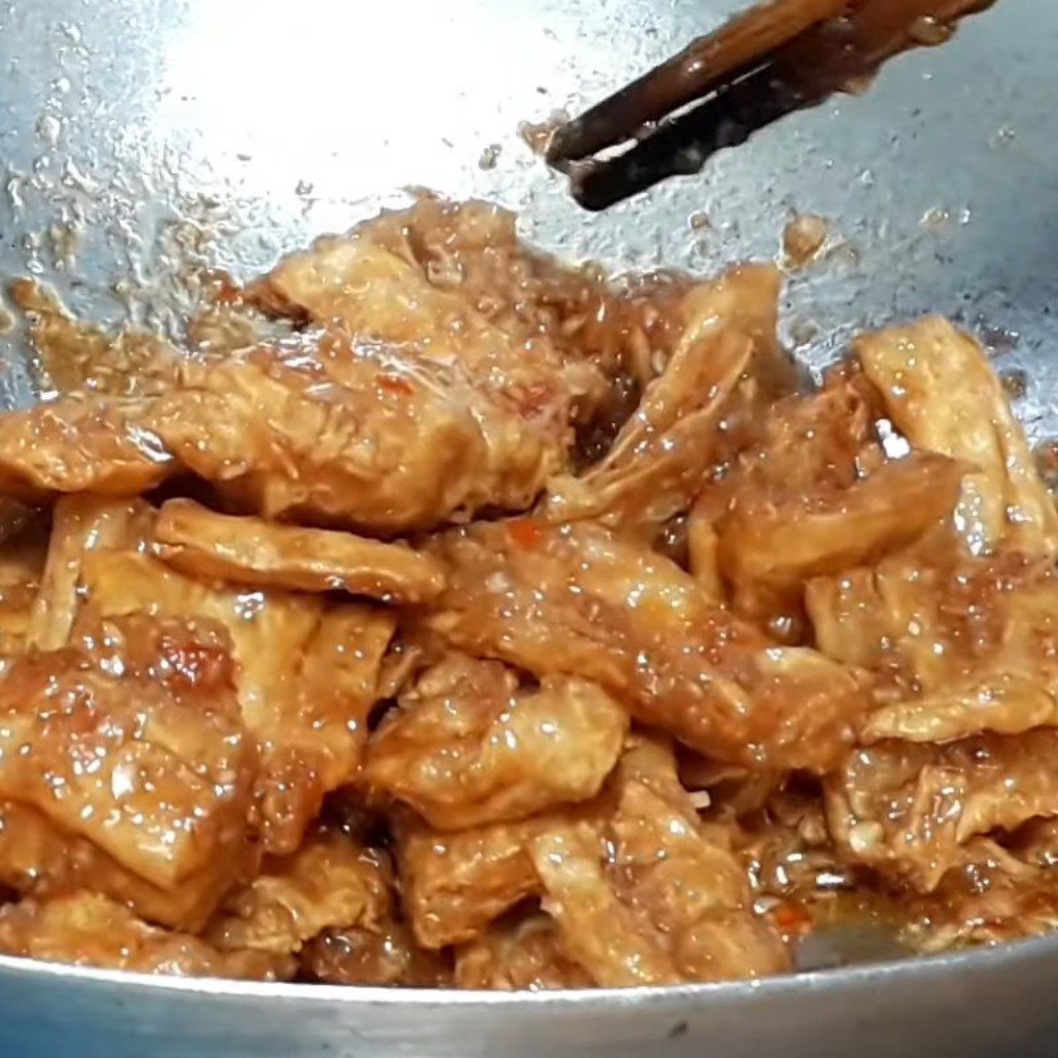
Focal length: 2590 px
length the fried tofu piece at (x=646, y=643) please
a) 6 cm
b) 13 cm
a)

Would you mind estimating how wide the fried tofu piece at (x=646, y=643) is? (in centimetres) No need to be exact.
2 cm

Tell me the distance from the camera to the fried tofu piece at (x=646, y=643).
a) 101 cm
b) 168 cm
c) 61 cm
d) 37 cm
d)

